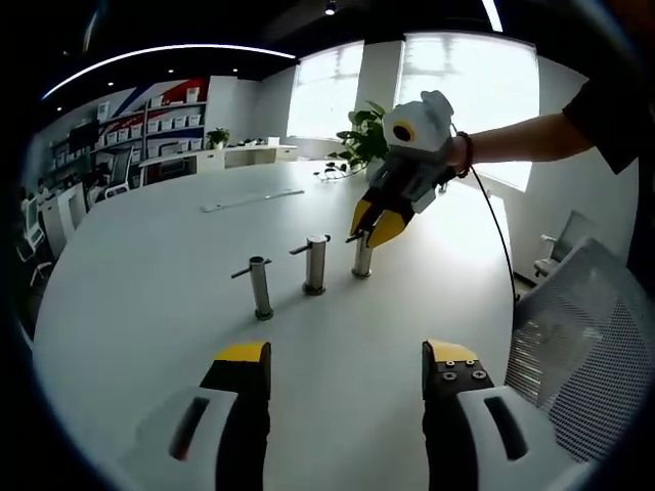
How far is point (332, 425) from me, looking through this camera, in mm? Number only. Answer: 113
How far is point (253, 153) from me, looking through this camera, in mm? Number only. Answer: 3443
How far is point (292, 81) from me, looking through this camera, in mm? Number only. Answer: 3508
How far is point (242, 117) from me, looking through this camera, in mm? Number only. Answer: 4303
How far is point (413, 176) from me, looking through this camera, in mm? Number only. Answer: 232
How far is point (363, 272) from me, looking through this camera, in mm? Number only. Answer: 271
